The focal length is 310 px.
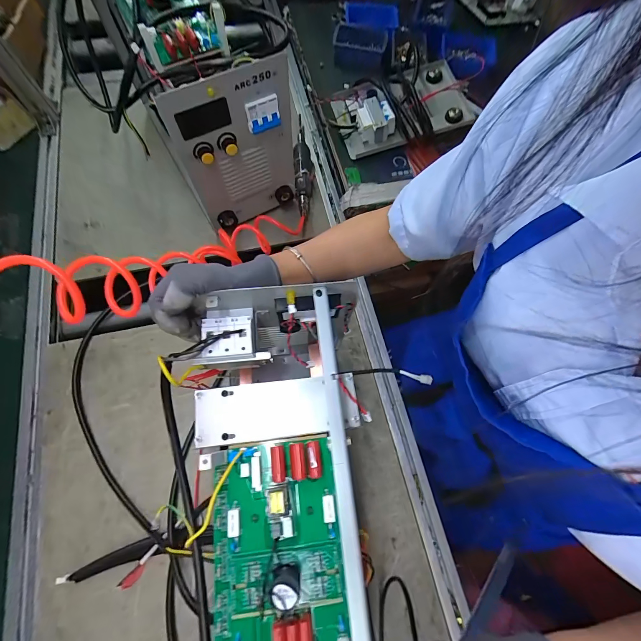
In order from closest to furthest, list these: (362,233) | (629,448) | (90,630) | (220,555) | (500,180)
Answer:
(629,448) < (500,180) < (220,555) < (362,233) < (90,630)

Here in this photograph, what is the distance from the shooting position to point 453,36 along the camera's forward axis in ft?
2.853

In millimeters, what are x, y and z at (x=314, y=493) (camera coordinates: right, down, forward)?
(-6, 172, 313)

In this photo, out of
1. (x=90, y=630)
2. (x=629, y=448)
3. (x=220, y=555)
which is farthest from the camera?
(x=90, y=630)

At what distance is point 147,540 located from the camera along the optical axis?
50.5 cm

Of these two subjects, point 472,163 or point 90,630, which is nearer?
point 472,163

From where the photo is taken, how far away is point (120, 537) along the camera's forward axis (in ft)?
1.659

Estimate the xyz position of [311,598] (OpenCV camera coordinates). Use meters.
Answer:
(-0.008, 0.247, 0.280)

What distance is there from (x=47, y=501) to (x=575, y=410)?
0.737 meters

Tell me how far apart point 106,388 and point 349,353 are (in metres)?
0.460

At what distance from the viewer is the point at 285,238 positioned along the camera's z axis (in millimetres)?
702

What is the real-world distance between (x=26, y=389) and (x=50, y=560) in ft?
0.999

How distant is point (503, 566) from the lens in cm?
34.2

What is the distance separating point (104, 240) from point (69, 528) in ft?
1.775

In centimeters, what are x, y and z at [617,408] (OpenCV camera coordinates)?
(17.1, 5.0, 18.1)

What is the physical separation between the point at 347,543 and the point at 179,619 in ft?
1.245

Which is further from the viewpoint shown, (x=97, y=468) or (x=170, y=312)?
(x=97, y=468)

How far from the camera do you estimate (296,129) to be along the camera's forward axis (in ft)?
2.840

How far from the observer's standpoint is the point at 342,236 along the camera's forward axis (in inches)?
15.40

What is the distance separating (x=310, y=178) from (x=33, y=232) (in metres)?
0.664

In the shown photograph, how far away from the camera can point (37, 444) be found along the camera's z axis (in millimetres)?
563

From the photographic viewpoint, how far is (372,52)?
0.925 metres

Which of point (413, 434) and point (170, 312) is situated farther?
point (413, 434)
